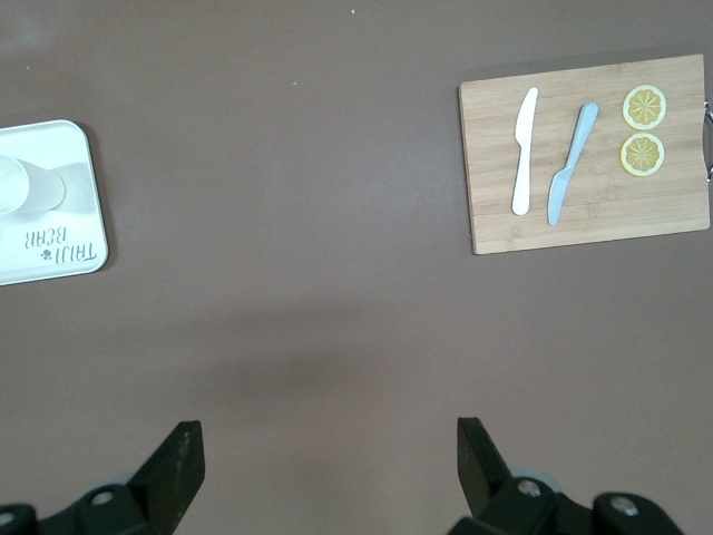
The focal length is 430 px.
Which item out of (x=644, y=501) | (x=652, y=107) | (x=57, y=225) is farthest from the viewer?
(x=57, y=225)

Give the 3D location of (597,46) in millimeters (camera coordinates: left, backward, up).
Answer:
(-332, -594, 310)

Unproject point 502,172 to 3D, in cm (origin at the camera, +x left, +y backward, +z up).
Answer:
(-20.0, -59.8, 13.5)

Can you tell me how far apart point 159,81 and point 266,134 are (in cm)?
17.0

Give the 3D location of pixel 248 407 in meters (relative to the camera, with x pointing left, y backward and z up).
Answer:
(0.166, -0.648, -0.208)

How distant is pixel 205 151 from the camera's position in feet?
2.025

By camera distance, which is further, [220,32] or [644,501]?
[220,32]

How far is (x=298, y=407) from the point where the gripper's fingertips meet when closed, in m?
0.511

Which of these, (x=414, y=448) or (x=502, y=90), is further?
(x=414, y=448)

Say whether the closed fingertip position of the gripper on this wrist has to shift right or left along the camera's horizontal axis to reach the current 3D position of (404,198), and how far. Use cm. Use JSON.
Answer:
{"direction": "right", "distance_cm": 7.6}

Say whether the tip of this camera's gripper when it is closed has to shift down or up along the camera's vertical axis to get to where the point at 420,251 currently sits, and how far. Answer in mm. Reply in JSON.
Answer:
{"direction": "up", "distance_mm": 86}

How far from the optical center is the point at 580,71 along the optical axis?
58.5cm

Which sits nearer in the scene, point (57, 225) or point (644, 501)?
point (644, 501)

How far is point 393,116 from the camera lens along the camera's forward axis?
0.608m

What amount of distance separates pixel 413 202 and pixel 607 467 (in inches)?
19.47

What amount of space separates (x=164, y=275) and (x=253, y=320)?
147 mm

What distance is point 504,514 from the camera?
0.309 feet

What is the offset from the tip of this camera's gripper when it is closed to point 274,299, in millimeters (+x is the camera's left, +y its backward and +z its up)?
(113, -470, 16)

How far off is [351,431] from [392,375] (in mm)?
108

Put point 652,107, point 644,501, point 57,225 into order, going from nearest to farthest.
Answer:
point 644,501
point 652,107
point 57,225

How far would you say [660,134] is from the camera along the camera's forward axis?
58.9cm

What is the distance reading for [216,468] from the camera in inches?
25.87

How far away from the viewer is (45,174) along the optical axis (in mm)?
601

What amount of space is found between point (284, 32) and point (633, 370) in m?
0.701

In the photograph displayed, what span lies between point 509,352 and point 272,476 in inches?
15.93

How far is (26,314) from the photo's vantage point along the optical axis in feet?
2.111

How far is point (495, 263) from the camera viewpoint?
0.622 m
